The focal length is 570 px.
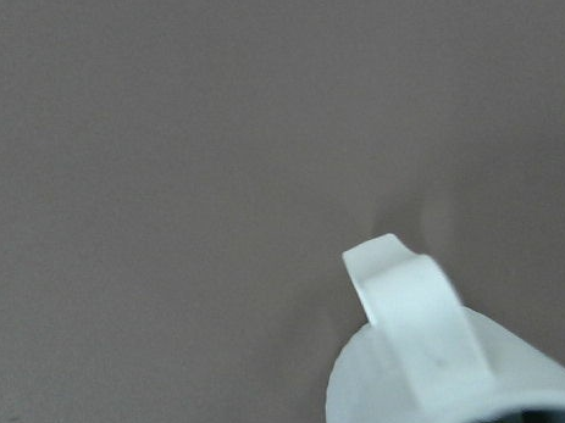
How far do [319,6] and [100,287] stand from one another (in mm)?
128

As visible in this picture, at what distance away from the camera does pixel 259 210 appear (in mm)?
207

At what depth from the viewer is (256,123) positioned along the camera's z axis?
20.5 centimetres

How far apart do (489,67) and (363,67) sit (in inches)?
1.80

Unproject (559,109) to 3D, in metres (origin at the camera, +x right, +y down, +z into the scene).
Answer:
(0.100, -0.037, 0.202)

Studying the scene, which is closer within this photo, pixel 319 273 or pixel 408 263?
pixel 408 263

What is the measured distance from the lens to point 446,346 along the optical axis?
0.153 meters

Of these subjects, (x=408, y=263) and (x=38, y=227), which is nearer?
(x=408, y=263)

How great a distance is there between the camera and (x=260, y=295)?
20.9cm

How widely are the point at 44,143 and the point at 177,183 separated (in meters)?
0.049

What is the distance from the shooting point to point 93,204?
0.683 ft

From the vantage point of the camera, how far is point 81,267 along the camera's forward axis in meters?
0.210

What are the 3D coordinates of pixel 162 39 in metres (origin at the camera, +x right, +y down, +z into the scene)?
(-0.042, -0.061, 0.204)

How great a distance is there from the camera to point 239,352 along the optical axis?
0.689ft

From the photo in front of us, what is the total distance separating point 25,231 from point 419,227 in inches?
5.63

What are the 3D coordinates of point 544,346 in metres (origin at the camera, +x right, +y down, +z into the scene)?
(0.098, 0.050, 0.206)

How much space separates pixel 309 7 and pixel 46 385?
16.8cm

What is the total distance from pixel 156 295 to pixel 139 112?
0.218ft

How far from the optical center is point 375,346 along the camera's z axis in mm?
175

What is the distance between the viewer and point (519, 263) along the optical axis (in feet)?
0.674

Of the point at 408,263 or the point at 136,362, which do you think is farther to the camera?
the point at 136,362
